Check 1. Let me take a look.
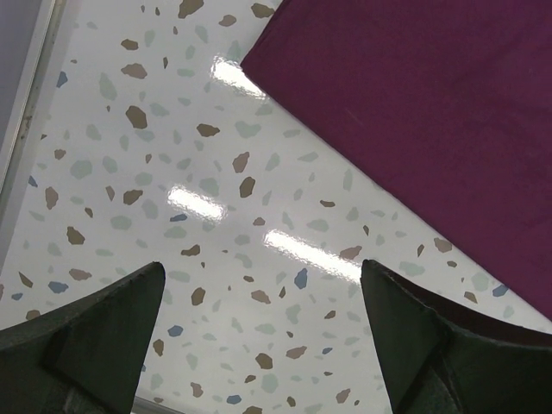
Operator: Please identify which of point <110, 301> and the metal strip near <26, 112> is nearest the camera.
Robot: Point <110, 301>
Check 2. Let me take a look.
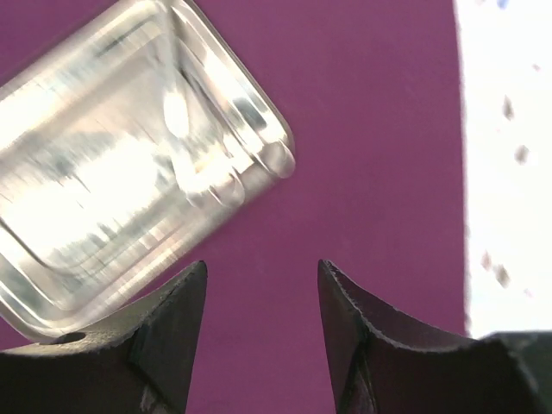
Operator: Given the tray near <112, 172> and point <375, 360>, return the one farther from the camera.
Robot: The tray near <112, 172>
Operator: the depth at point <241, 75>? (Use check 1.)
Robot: 28.2 cm
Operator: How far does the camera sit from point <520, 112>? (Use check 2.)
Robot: 30.2 cm
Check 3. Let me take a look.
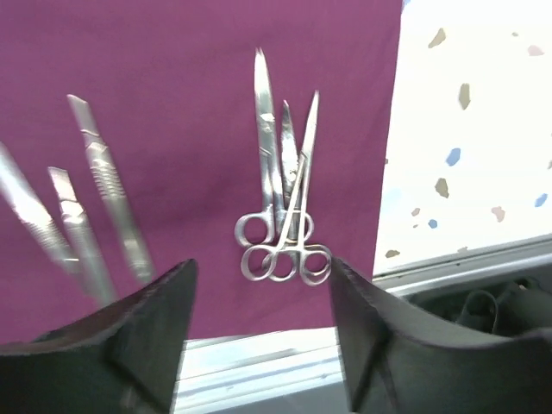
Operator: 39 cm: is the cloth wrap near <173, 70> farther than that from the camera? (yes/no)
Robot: No
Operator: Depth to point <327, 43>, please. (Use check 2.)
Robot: 27.0 cm
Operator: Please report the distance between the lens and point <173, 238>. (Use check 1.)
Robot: 31.4 cm
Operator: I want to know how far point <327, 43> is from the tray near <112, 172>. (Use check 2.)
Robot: 19.6 cm
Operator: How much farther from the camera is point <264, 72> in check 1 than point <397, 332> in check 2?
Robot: 20.9 cm
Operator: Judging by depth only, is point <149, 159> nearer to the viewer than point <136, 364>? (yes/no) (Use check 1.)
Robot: No
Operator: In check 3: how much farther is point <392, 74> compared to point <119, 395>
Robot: 16.1 cm
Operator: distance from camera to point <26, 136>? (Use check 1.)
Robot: 29.6 cm
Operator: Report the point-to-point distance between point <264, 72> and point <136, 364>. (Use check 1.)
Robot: 23.9 cm
